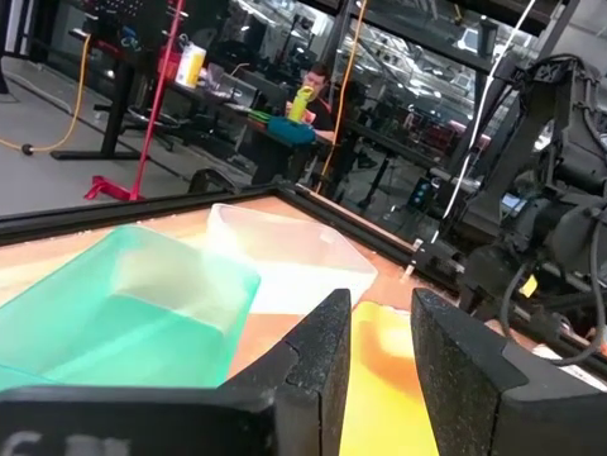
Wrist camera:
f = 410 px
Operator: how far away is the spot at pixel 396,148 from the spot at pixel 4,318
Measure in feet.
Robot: 11.1 ft
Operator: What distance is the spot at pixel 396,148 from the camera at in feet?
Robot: 11.1 ft
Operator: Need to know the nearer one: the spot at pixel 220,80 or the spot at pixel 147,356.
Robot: The spot at pixel 147,356
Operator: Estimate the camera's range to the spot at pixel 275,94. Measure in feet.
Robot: 7.9 ft
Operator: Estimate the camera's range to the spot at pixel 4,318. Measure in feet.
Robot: 0.8 ft
